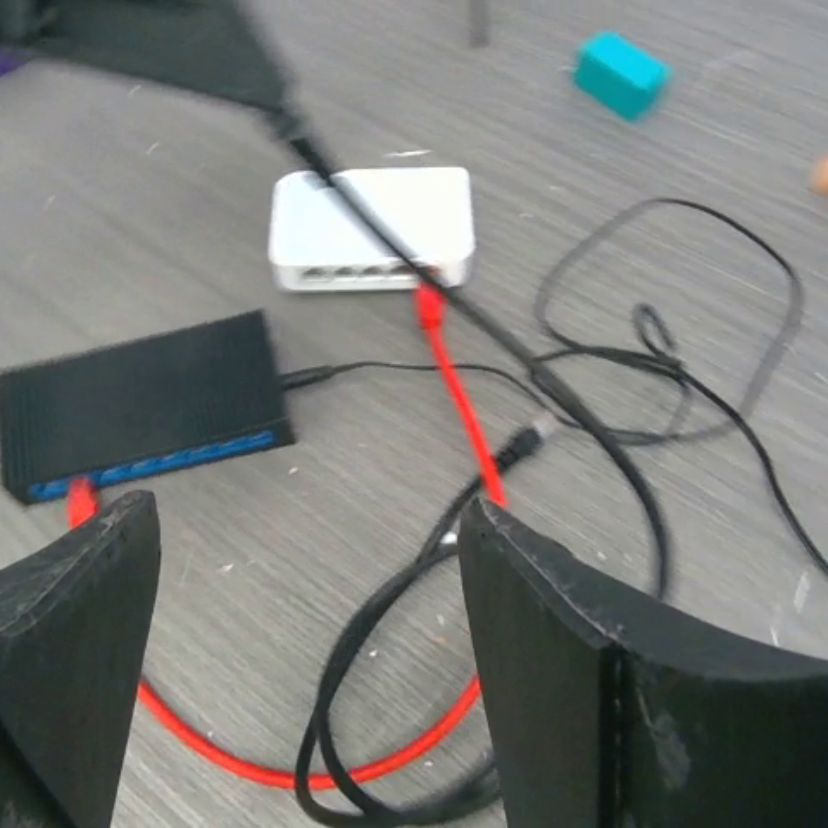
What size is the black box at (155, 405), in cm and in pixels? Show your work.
Actual size ~ 13.7 cm
Edges: (0, 442), (278, 376)
Size in the image = sqrt((278 - 0)**2 + (442 - 376)**2) = 286 px
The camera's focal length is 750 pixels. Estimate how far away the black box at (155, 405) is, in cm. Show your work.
Depth = focal length * actual size / size in the image = 750 * 13.7 / 286 = 35.9 cm
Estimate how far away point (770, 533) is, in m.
0.337
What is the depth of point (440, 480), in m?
0.360
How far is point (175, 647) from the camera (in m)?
0.335
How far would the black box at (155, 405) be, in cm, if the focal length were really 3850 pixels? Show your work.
Depth = focal length * actual size / size in the image = 3850 * 13.7 / 286 = 184.4 cm
